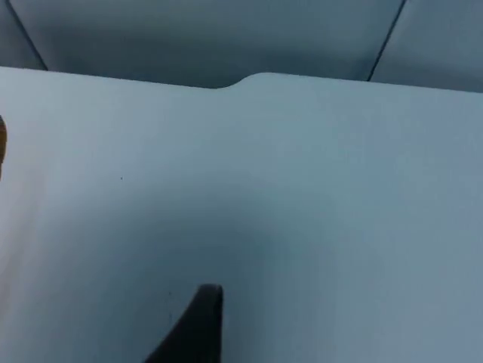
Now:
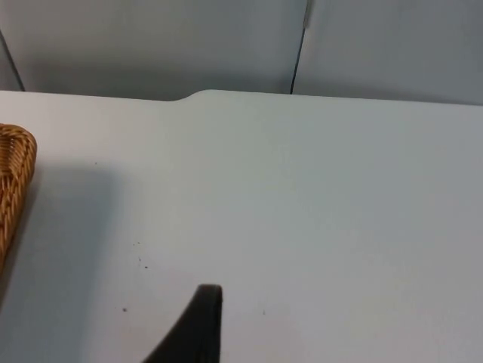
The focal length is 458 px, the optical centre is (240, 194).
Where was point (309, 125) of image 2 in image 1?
[393, 130]
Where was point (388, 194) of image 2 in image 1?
out of view
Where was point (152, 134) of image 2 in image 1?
[190, 137]
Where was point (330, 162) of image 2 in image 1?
[419, 189]
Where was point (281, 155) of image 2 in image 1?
[354, 175]
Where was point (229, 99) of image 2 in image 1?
[291, 88]
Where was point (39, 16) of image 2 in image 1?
out of view
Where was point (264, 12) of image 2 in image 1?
out of view
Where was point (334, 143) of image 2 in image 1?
[426, 160]
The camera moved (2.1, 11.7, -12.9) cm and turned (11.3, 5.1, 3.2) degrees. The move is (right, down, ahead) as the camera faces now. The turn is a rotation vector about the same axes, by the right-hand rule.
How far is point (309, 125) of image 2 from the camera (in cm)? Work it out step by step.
In image 1: (393, 130)
Lens distortion: small
Without the rotation = (393, 130) rotated by (-11.3, -5.1, -3.2) degrees = (346, 214)
Parallax in y = 214 - 125 = 89 px
Pixels from centre = 214 - 194 = 20 px
Depth = (focal length × move down - pixels from centre × move ahead) / parallax = (458 × 11.7 - 20 × (-12.9)) / 89 = (5358.6 - (-258)) / 89 = 5616.6 / 89 = 63.1 cm
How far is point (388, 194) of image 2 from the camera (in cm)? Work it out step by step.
In image 1: out of view, so can't triangulate
Depth ≈ 56.1 cm
